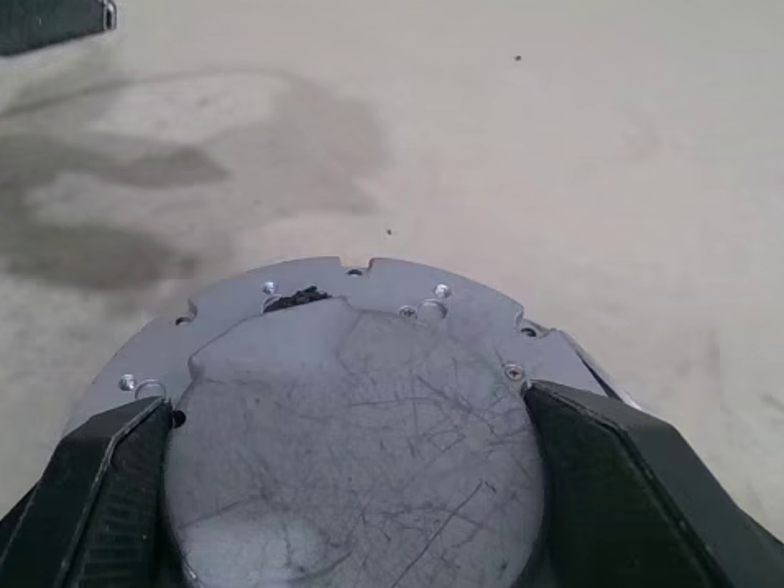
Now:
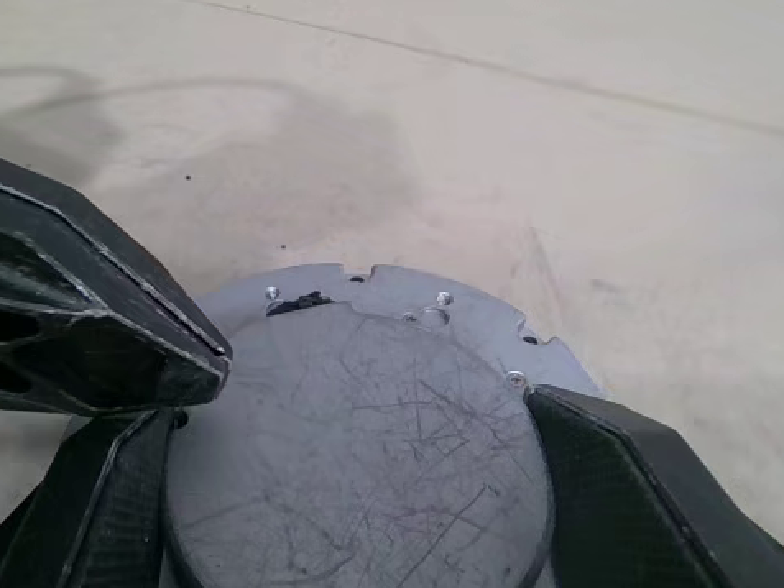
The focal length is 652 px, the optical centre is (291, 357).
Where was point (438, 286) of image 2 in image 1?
moved
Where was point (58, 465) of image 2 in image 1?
on the gripper
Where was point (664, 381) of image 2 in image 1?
hidden
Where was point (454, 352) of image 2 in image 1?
moved
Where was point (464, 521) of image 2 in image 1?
moved
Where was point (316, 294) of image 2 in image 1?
on the gripper
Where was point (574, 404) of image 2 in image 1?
on the gripper
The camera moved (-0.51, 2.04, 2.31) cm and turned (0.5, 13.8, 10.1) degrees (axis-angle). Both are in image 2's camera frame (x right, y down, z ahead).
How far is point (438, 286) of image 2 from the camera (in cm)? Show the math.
In image 1: it moved, so can't triangulate
Estimated depth ≈ 12.3 cm
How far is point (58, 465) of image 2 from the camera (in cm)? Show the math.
In image 1: it moves with the camera, so can't triangulate
Estimated depth ≈ 7.5 cm
